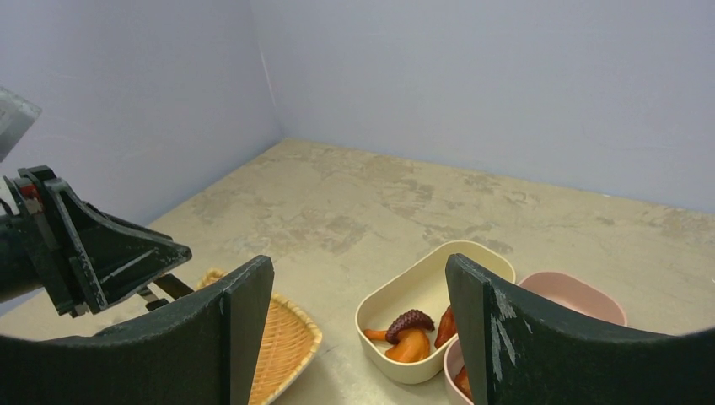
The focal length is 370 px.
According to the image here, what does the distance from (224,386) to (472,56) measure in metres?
0.600

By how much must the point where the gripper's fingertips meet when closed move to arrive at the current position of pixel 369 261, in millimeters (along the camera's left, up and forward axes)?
(-10, -50, 371)

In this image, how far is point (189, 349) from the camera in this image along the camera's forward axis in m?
0.076

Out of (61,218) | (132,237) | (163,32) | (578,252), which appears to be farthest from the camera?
(163,32)

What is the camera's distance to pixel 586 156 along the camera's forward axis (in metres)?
0.559

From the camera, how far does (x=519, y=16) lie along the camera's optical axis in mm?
513

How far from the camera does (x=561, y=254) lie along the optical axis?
480 millimetres

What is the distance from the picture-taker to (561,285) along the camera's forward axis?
40.2 centimetres

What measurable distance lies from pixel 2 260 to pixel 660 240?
665 mm

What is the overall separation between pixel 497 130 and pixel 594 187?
176 millimetres

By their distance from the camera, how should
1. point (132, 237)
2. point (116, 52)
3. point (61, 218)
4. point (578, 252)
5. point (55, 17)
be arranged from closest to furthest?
1. point (61, 218)
2. point (132, 237)
3. point (578, 252)
4. point (55, 17)
5. point (116, 52)

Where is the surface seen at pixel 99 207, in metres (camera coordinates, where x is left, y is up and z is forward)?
(0.459, -0.001, 0.627)

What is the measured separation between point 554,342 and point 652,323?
1.388 ft

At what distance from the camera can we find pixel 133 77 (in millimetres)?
626

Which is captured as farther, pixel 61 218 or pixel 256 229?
pixel 256 229

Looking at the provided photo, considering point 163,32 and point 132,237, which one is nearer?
point 132,237

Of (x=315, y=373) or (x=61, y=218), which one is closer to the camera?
(x=61, y=218)

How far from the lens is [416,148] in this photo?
72.9cm

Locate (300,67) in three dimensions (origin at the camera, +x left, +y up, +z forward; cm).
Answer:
(13.8, 30.1, 78.9)

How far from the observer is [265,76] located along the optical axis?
0.855 m

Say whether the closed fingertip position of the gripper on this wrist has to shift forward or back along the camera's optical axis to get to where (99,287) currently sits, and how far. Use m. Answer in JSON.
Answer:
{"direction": "forward", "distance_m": 0.118}

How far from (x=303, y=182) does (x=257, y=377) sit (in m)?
0.412

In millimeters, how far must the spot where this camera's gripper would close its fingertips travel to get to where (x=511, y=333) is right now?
71

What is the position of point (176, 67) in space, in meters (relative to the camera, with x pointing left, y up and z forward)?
(0.354, 0.264, 0.684)

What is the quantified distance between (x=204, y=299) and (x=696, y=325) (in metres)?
0.486

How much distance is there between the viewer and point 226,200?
2.337 ft

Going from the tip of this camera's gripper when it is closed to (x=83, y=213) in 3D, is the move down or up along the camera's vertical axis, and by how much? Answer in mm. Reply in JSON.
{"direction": "up", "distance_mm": 22}
